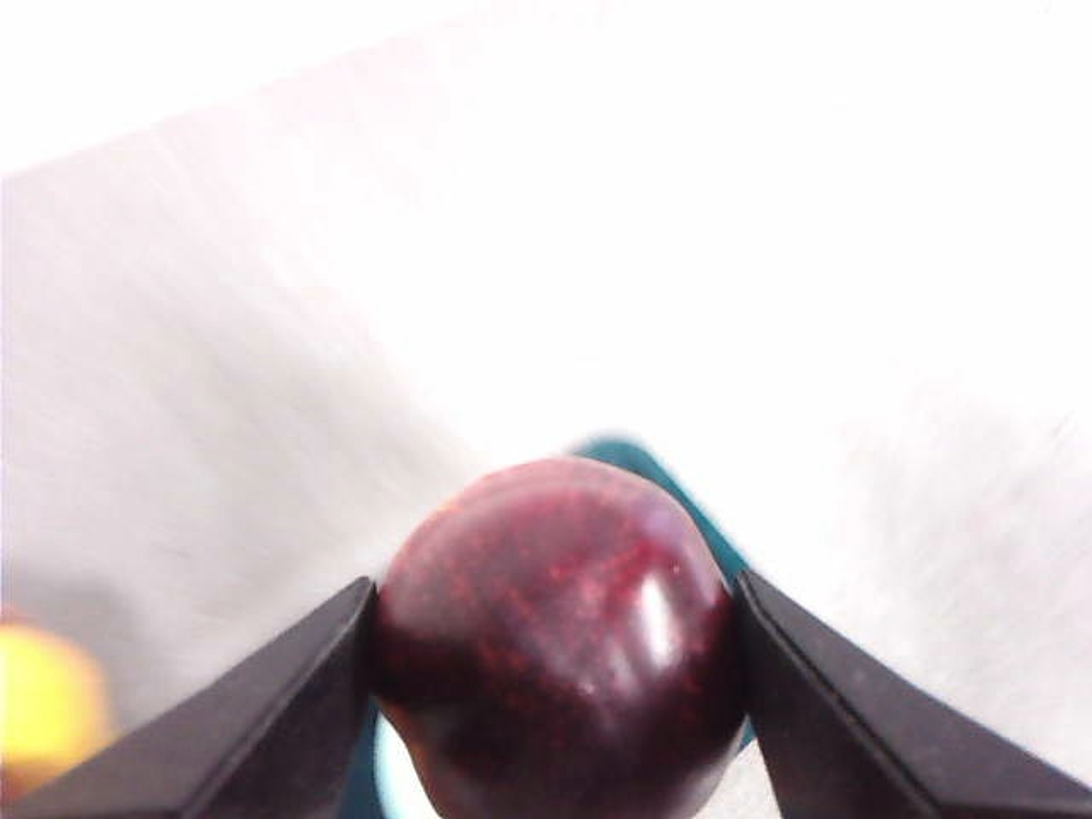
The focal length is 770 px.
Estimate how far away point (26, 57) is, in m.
0.443
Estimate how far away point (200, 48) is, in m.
0.514
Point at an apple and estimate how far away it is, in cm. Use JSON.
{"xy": [555, 657], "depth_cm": 9.7}
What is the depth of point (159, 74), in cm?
50.5
